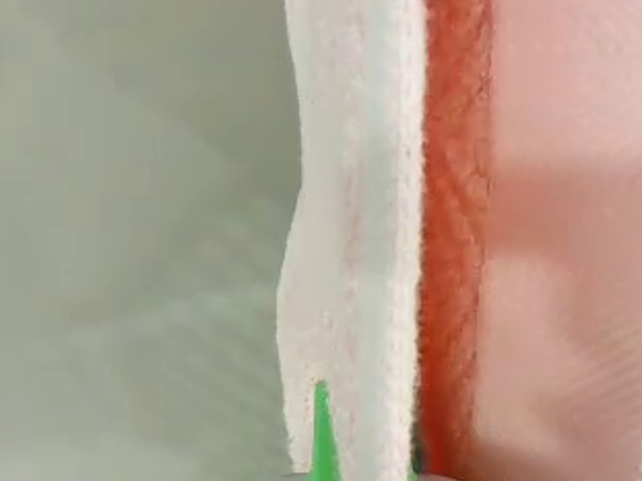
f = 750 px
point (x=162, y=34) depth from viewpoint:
459 mm
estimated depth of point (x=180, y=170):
481 mm
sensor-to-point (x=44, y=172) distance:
473 mm
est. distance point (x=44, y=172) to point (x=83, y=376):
147 mm
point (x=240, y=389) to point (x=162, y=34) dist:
249 mm
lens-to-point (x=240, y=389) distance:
521 mm
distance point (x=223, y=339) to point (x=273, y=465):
106 mm
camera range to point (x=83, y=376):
508 mm
